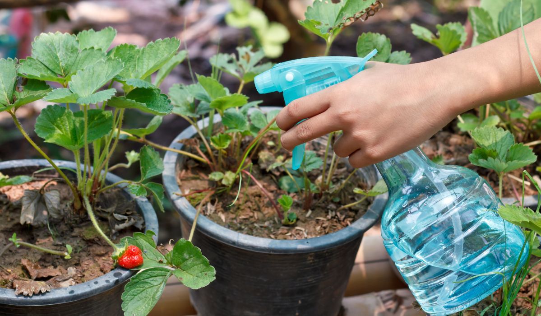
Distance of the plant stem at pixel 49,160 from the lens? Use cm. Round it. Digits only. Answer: 69
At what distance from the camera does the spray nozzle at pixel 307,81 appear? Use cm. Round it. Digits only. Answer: 65
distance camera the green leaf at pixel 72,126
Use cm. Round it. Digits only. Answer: 69
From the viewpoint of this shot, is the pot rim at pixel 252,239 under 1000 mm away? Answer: Yes.
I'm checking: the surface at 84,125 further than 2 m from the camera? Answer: No.
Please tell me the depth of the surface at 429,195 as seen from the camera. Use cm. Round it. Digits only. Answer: 68
